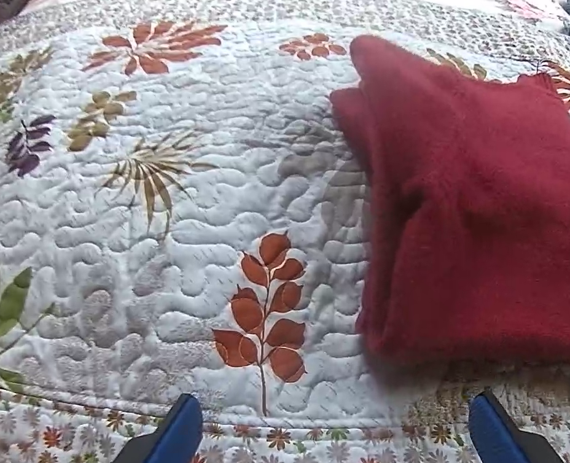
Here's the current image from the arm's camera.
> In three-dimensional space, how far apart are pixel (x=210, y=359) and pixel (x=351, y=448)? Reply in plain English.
Estimated: 9.6 centimetres.
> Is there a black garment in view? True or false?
False
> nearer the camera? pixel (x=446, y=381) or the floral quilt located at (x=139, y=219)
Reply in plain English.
Pixel (x=446, y=381) is closer.
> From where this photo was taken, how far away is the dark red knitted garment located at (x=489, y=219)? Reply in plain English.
21.8 centimetres or so.
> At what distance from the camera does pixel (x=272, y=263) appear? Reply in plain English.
Maybe 24.5 centimetres.
